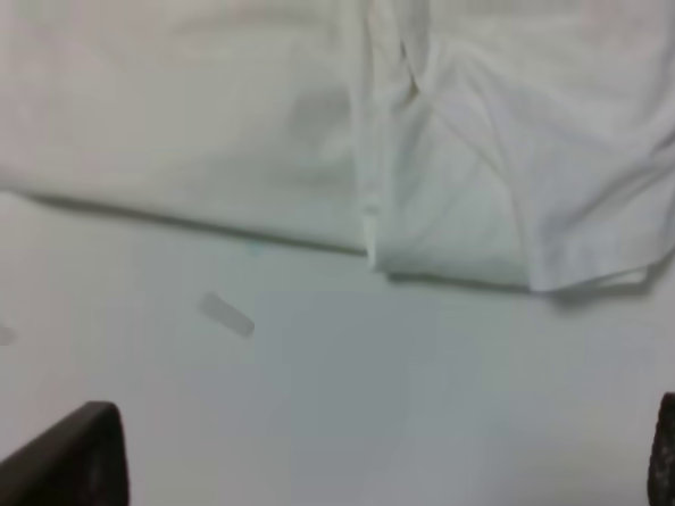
For a straight-on approach to the cloth at (501, 137), shift the end effector 70 millimeters to the right and 5 millimeters up.
From the viewpoint of this photo, the cloth at (501, 137) is 335 millimeters away.
